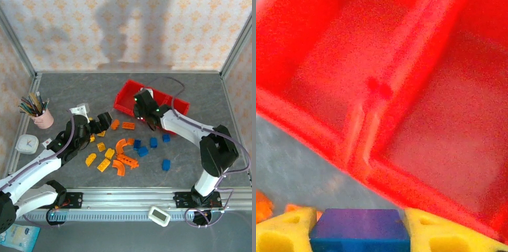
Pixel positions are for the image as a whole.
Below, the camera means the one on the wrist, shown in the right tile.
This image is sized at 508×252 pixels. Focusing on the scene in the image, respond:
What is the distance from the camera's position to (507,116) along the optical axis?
0.221 m

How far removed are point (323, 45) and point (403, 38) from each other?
123mm

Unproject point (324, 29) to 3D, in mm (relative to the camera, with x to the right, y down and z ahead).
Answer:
(-59, -100, 262)

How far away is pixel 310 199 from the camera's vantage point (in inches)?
8.77

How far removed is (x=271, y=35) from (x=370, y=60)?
92 millimetres

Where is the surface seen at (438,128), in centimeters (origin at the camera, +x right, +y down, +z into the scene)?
(4.8, 0.2, 22.5)

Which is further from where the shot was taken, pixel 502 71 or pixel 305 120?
pixel 502 71

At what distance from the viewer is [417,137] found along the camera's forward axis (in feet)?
0.736

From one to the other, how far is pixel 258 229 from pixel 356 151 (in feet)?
0.353

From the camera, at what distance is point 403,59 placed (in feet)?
0.530

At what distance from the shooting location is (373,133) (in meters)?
0.163

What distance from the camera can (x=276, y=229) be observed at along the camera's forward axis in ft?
0.235

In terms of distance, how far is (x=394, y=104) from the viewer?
0.167 metres

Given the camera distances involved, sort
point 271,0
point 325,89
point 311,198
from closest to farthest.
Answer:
point 271,0 < point 311,198 < point 325,89

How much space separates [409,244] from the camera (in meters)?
0.070

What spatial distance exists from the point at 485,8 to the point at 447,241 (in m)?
0.193

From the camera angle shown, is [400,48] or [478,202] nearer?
[400,48]
